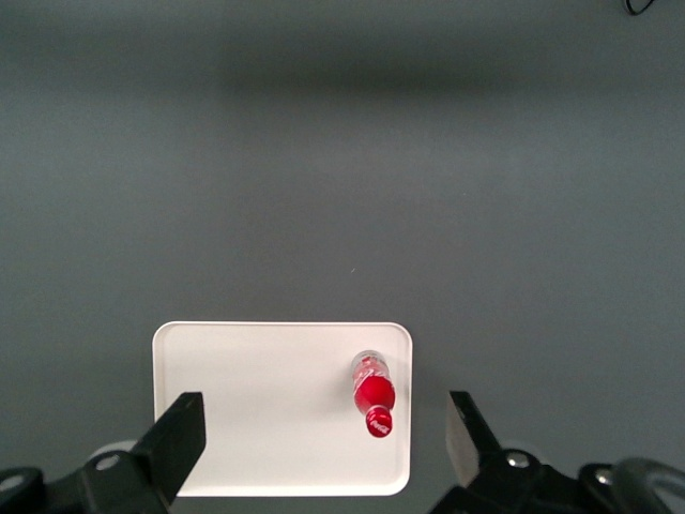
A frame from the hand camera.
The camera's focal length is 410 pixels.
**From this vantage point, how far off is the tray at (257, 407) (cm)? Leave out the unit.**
61.0

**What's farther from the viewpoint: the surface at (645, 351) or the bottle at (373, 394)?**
surface at (645, 351)

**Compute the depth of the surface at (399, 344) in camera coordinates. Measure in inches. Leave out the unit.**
24.1

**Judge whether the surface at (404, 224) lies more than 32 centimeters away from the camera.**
Yes.

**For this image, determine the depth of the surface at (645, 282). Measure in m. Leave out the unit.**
0.621

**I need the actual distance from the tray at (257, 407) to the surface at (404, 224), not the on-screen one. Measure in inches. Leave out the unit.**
13.7

